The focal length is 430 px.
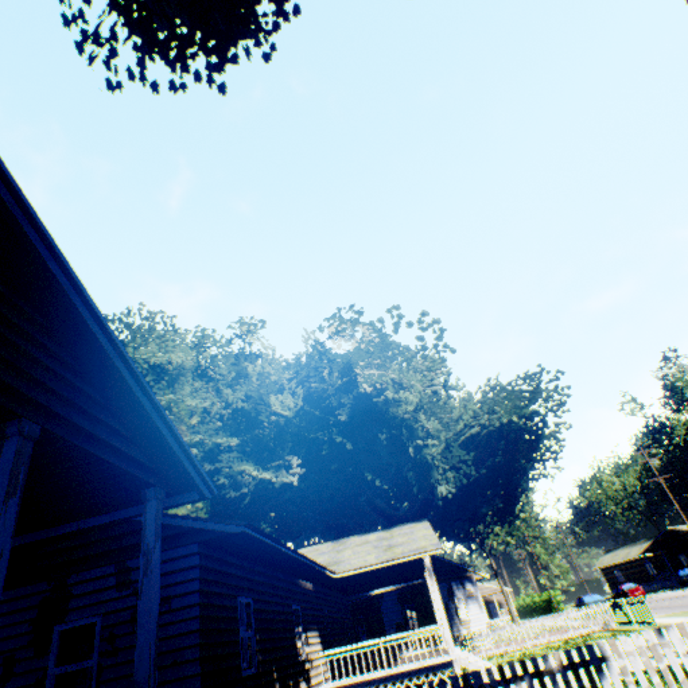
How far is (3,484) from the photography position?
384 cm

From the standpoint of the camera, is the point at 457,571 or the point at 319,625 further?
the point at 457,571

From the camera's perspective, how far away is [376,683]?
50.0 feet

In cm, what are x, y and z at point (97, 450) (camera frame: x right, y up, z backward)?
(-299, -131, -517)

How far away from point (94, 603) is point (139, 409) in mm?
6147

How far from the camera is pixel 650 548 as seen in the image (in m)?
60.1

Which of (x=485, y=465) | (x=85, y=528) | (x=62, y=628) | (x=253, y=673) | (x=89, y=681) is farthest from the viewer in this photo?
(x=485, y=465)

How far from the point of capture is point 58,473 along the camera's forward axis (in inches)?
208

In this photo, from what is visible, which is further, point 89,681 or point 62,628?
point 89,681

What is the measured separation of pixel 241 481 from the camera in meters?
23.8

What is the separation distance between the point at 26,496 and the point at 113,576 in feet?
15.0

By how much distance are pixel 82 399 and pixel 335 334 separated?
23.6 meters

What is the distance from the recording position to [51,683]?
816 centimetres

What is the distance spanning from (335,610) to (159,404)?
20.0 meters

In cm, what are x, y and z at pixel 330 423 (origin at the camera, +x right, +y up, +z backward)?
(-84, -512, -2714)

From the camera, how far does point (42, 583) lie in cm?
920

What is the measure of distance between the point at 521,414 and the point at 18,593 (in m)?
22.7

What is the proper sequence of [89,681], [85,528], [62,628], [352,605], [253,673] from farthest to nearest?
[352,605]
[89,681]
[253,673]
[62,628]
[85,528]

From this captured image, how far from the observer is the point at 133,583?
29.2 feet

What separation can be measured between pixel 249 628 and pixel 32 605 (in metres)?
4.88

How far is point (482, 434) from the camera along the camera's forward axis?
2586 centimetres

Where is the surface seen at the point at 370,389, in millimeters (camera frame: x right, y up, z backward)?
(1563, -2728, -24835)

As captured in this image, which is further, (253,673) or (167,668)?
(253,673)
